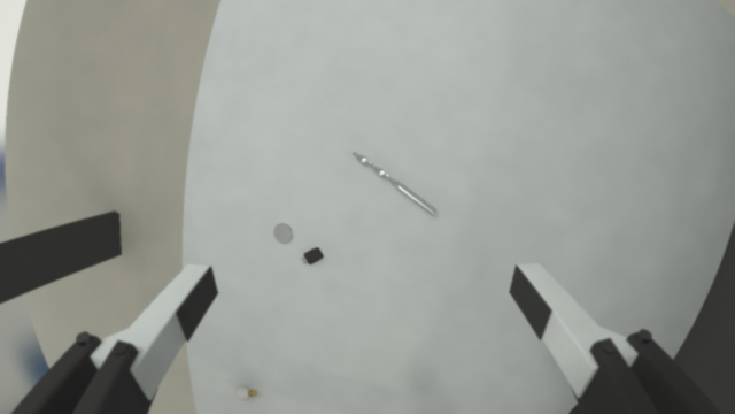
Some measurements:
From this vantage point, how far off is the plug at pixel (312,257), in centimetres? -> 34.2 cm
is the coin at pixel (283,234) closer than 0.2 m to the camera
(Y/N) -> N
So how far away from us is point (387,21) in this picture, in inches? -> 11.1 in
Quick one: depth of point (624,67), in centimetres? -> 23.0 cm
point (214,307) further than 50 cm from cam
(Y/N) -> N
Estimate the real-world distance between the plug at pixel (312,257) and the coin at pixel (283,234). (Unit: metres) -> 0.044 m
